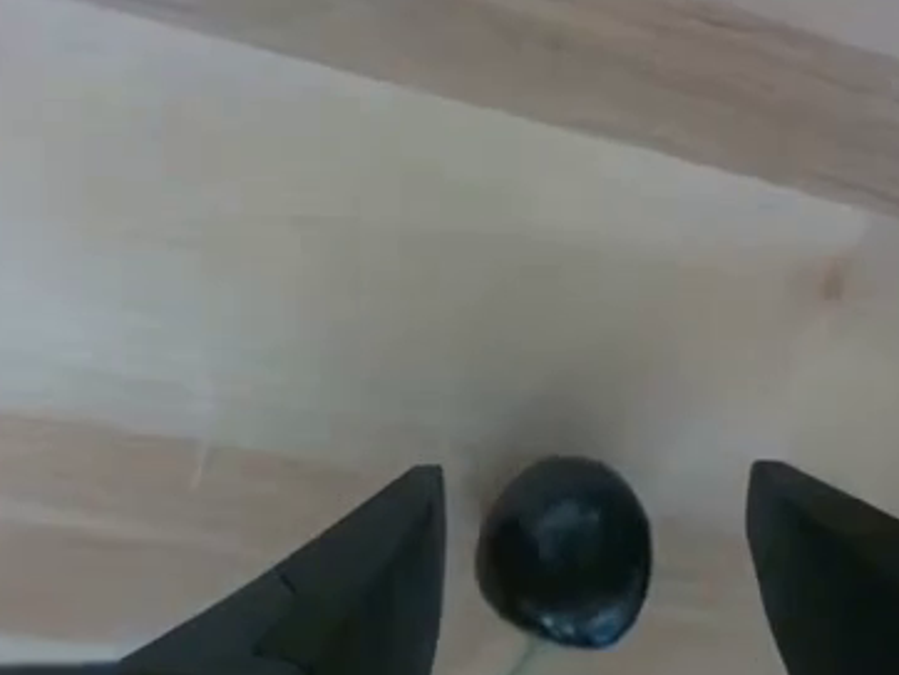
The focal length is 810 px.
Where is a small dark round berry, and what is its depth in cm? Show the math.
Location: (567, 554)
Endpoints: (481, 586), (629, 629)
Size in the image = sqrt((629 - 481)^2 + (629 - 586)^2) = 154 px
Physical size ≈ 2.0 cm
Depth = focal length * physical size / size in the image = 810 * 2.0 / 154 = 10.5 cm
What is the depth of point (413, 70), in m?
0.10
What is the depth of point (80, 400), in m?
0.11
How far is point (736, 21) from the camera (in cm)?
10.6
